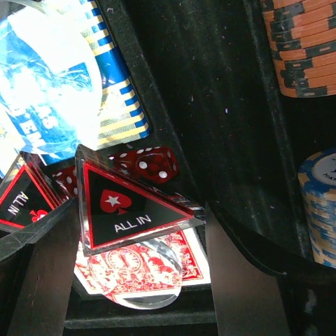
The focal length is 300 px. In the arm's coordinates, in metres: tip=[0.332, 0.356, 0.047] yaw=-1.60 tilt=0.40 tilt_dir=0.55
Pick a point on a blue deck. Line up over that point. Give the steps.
Blue deck: pixel (122, 105)
Spot straight below the gripper: (143, 204)
Gap right in the image ≈ -0.009 m
Gap up in the image ≈ 0.049 m
Image right, in the arm's axes = (cos(yaw), sin(yaw)) = (cos(-1.60), sin(-1.60)) = (-0.029, -1.000)
Image up, in the arm's axes = (-sin(yaw), cos(yaw)) = (1.000, -0.029)
Move = gap right · image right + gap up · image up = -0.009 · (-0.029, -1.000) + 0.049 · (1.000, -0.029) = (0.049, 0.008) m
Goal = tip + move = (0.332, 0.356) + (0.049, 0.008) = (0.381, 0.364) m
Distance to move = √(0.049² + 0.008²) = 0.050 m
Lined up already (within 0.02 m)? 0.050 ≥ 0.02, so no
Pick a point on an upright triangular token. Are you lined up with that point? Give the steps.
Upright triangular token: pixel (129, 206)
Spot straight below the gripper: (143, 204)
Gap right in the image ≈ -0.002 m
Gap up in the image ≈ 0.011 m
Image right, in the arm's axes = (cos(yaw), sin(yaw)) = (cos(-1.60), sin(-1.60)) = (-0.029, -1.000)
Image up, in the arm's axes = (-sin(yaw), cos(yaw)) = (1.000, -0.029)
Move = gap right · image right + gap up · image up = -0.002 · (-0.029, -1.000) + 0.011 · (1.000, -0.029) = (0.011, 0.002) m
Goal = tip + move = (0.332, 0.356) + (0.011, 0.002) = (0.343, 0.358) m
Distance to move = √(0.011² + 0.002²) = 0.011 m
Lined up (within 0.02 m)? 0.011 < 0.02, so yes
